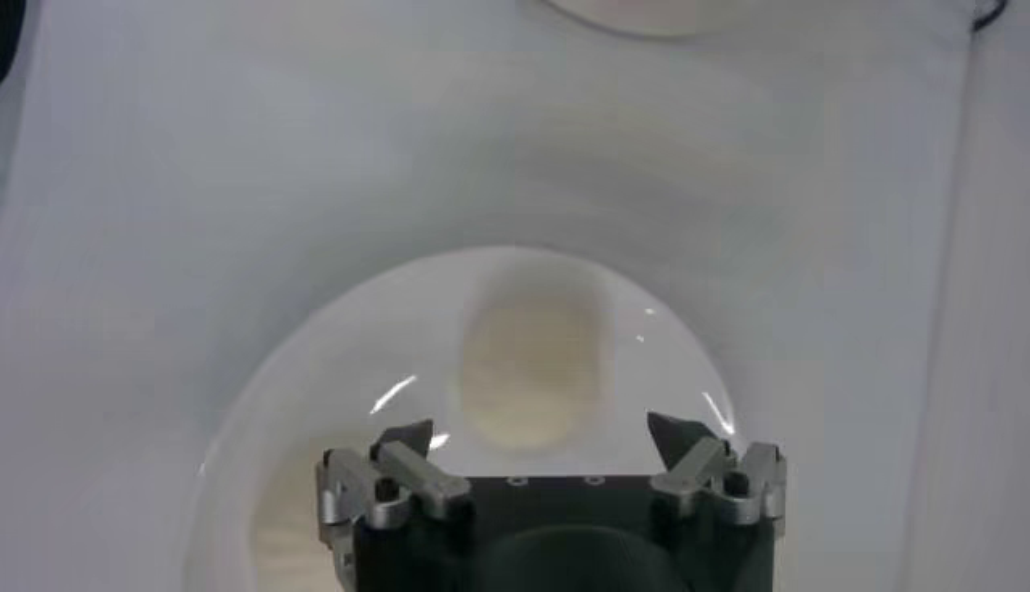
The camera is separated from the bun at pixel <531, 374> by 309 millimeters.
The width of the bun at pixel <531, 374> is 83 millimeters.
